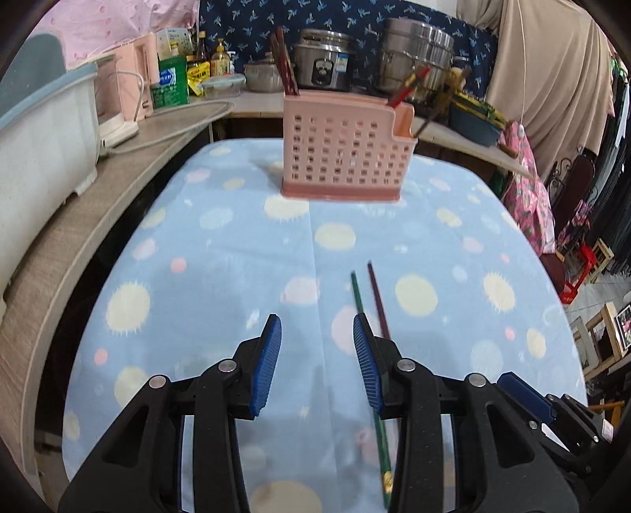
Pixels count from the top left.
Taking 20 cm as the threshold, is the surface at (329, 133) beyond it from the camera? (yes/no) yes
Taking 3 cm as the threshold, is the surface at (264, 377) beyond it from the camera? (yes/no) yes
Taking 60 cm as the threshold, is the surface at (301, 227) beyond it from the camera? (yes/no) no
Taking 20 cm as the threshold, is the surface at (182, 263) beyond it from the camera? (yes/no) yes
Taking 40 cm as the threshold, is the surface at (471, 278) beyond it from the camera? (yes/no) no
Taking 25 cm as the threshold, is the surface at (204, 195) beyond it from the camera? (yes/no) yes
